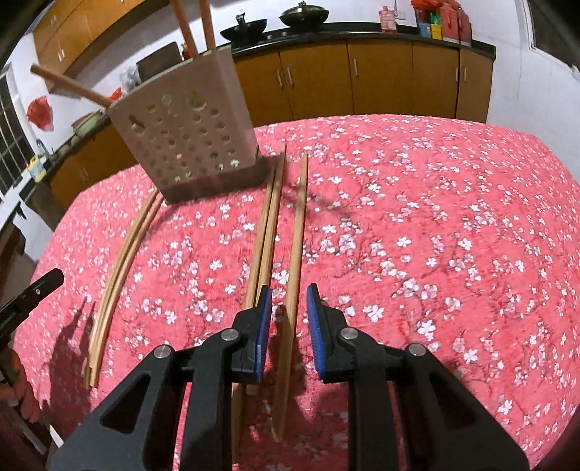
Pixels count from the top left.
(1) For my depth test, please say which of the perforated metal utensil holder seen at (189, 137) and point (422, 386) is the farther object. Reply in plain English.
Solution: It's the perforated metal utensil holder seen at (189, 137).
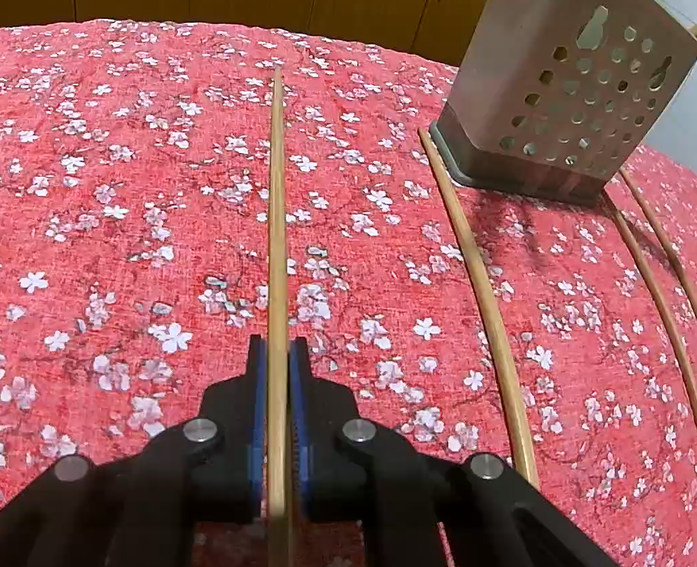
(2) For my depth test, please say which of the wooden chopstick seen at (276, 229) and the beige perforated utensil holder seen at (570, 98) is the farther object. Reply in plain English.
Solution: It's the beige perforated utensil holder.
